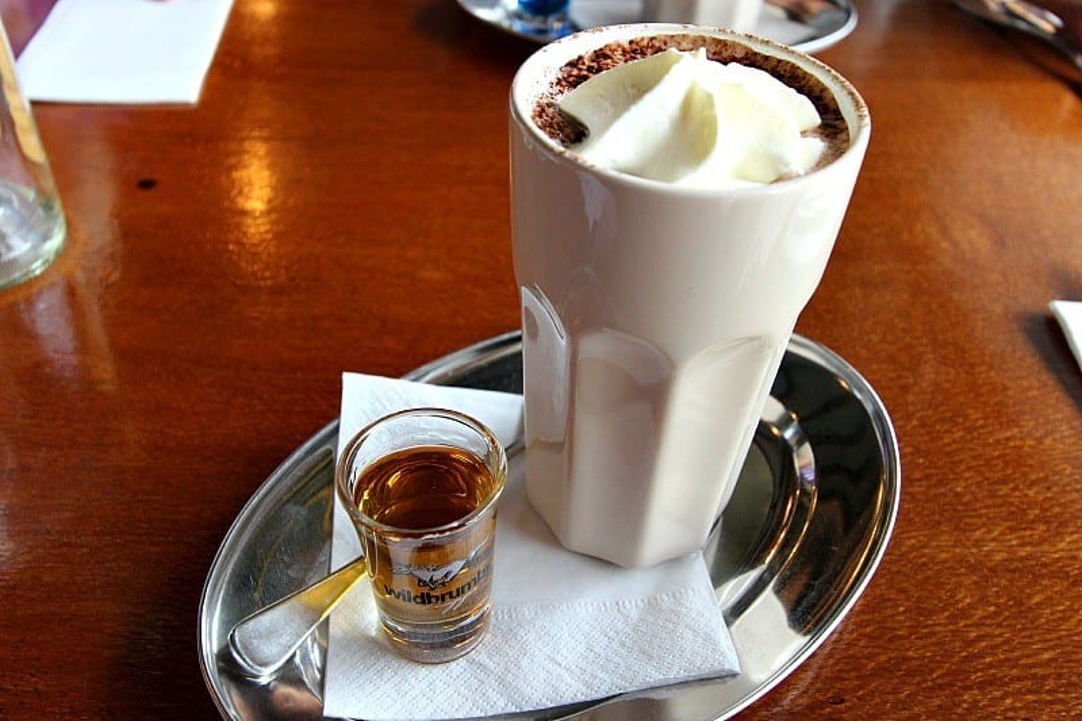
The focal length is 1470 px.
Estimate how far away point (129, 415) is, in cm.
46.8
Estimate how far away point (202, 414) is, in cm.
46.9
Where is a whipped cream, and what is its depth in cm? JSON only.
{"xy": [694, 122], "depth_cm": 35.9}
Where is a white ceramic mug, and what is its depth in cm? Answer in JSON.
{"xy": [653, 317], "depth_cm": 35.9}
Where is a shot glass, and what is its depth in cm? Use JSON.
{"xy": [425, 525], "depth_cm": 40.2}
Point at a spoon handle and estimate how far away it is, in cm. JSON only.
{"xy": [288, 622], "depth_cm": 39.1}
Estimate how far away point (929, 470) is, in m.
0.459
